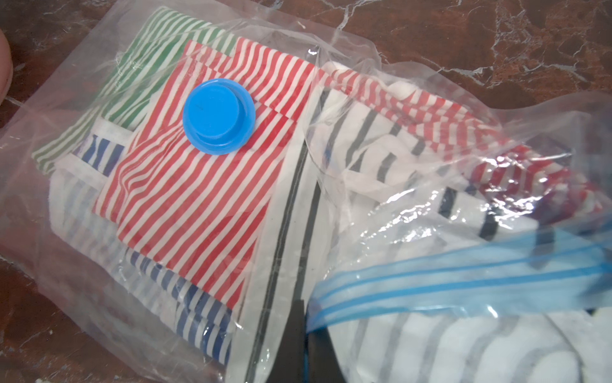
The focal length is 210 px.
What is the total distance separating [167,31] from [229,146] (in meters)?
0.18

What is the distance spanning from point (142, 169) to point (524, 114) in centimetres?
31.9

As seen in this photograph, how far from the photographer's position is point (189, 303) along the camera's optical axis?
0.16m

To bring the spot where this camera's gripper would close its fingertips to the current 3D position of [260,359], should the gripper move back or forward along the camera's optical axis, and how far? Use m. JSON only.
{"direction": "forward", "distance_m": 0.047}

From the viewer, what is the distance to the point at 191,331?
0.15 meters

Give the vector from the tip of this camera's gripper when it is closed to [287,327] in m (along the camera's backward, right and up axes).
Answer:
(0.019, -0.006, 0.005)

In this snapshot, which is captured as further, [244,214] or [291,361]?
[244,214]

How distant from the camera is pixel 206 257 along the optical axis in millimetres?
157

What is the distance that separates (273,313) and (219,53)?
0.21 m

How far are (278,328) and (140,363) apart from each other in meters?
0.10

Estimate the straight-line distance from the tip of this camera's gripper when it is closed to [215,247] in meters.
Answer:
0.09

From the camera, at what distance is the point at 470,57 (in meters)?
0.20

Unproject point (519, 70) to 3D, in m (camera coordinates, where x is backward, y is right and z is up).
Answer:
(-0.197, 0.198, 0.103)

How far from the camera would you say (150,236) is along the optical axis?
0.16 m

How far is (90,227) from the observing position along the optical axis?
166 mm

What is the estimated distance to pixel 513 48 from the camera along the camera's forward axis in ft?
0.67

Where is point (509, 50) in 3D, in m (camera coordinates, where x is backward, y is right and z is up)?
(-0.203, 0.194, 0.124)

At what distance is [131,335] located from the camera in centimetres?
15.6

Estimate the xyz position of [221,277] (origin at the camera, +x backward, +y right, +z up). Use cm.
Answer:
(-15.6, -6.0, -6.0)

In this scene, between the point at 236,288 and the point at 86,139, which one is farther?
the point at 86,139

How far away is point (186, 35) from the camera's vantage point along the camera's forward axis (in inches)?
8.57

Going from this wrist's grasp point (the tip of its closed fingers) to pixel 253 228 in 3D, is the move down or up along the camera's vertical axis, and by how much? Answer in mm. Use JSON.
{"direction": "up", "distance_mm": 24}

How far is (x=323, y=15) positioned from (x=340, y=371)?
0.28m

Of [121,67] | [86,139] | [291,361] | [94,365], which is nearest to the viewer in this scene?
[291,361]

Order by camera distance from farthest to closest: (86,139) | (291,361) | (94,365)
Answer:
(86,139) → (94,365) → (291,361)

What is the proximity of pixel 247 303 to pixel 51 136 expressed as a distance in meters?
0.23

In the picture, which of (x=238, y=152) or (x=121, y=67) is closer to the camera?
(x=238, y=152)
